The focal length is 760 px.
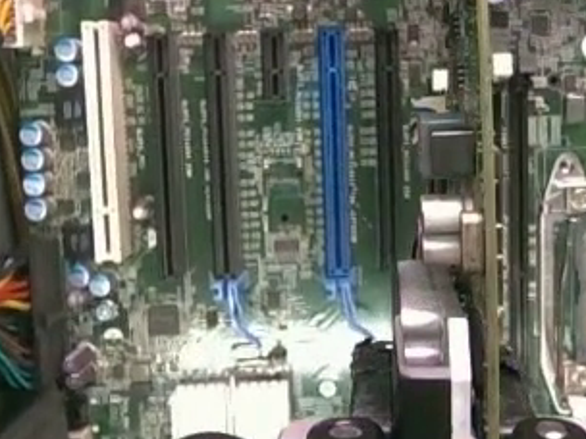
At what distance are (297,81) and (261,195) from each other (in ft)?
0.147

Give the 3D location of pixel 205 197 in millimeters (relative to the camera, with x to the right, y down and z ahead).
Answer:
(-32, -9, 290)

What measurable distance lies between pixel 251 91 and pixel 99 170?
0.061 m

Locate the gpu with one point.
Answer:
[446,316]

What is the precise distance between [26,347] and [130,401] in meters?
0.047

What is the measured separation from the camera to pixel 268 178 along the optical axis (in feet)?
0.944

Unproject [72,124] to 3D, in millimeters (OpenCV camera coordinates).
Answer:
(-80, -36, 287)

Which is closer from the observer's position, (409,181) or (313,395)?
(409,181)

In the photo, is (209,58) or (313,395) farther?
(313,395)

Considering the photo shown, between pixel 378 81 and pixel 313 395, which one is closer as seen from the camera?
pixel 378 81

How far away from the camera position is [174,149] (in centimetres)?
28.2

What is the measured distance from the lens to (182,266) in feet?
0.965

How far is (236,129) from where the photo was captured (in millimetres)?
284

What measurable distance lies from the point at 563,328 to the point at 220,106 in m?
0.155

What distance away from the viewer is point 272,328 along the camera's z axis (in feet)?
0.977

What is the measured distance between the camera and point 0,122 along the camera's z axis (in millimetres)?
284

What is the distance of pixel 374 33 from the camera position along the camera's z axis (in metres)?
0.268

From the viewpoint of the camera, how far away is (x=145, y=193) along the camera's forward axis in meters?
0.291
